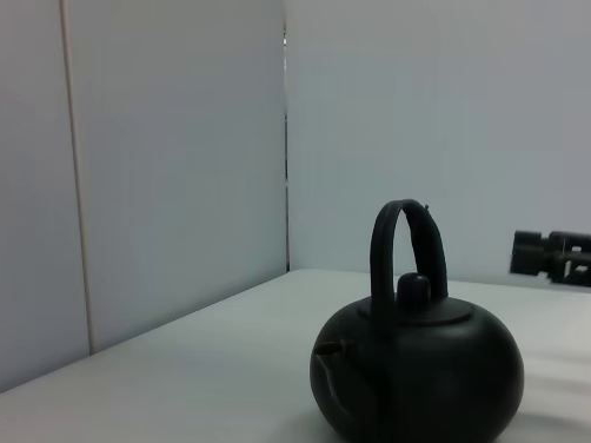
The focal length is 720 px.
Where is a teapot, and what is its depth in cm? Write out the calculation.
Location: (417, 368)
Endpoints: (317, 404), (469, 303)
Apparent size = sqrt((469 - 317)**2 + (404 - 303)**2) = 182 px
Actual size ~ 11.4 cm
Depth = focal length * actual size / apparent size = 720 * 11.4 / 182 = 45.1 cm
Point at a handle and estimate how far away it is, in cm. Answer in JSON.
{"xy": [424, 232], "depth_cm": 47.1}
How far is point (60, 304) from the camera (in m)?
0.637
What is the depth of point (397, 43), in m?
0.870
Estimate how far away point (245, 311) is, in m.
0.805
